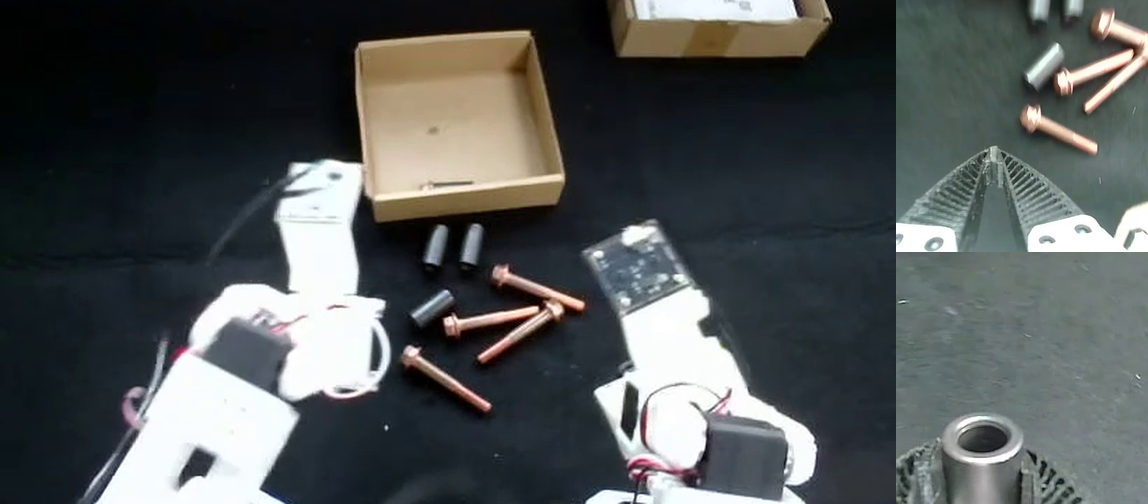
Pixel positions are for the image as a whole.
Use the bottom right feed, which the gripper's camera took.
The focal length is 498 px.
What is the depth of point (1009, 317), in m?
0.23
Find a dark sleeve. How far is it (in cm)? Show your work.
Pixel: (982, 500)
Edge pixels: (945, 493), (1020, 490)
Apparent size = sqrt((1020 - 945)**2 + (493 - 490)**2) = 75 px
Actual size ~ 1.9 cm
Depth = focal length * actual size / apparent size = 498 * 1.9 / 75 = 12.6 cm
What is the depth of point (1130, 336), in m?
0.24
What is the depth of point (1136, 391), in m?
0.24
